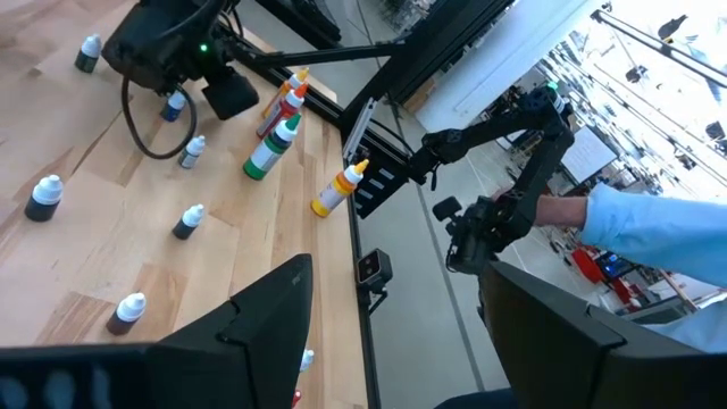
Which sideways direction is away from the white-capped bottle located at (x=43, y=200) for the gripper, left or right?
right
Answer left or right: which side of the white cap located at (x=130, y=310) is the hand on in the photo?
right
gripper needs to close in on the white cap located at (x=130, y=310) — up or down in the frame?
down
Which way does the white-capped bottle have to go in the picture to reach the white cap located at (x=130, y=310)? Up or down?
down
Moving forward 20 centimeters, would the gripper's fingertips go farther than the white cap located at (x=130, y=310)? Write 1 for yes and 0 for no.
1
